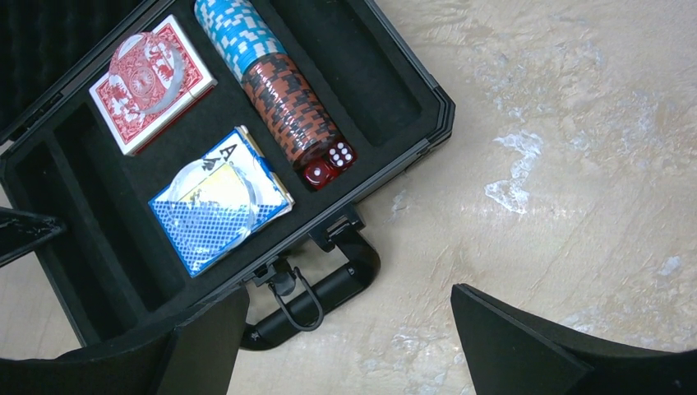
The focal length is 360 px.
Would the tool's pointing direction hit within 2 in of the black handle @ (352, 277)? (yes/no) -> No
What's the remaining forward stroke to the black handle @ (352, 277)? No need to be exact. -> 3 in
